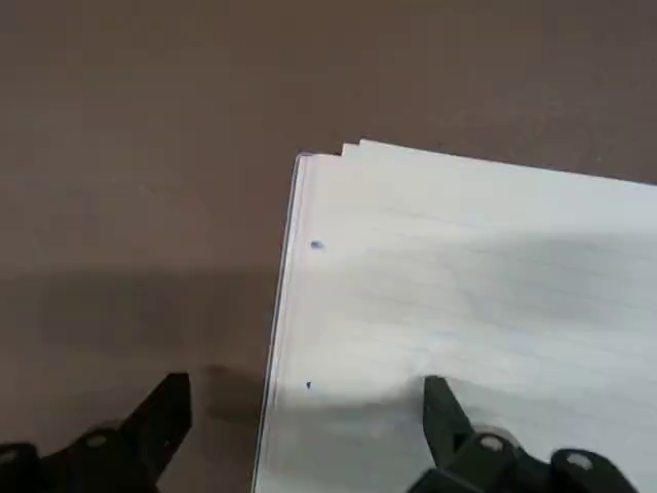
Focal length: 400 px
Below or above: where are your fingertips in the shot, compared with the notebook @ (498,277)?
The fingertips appear below the notebook @ (498,277) in the shot.
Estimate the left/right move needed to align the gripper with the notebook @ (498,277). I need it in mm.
For the notebook @ (498,277): 68 millimeters to the right.
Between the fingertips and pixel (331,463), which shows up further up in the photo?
The fingertips are further up in the photo.
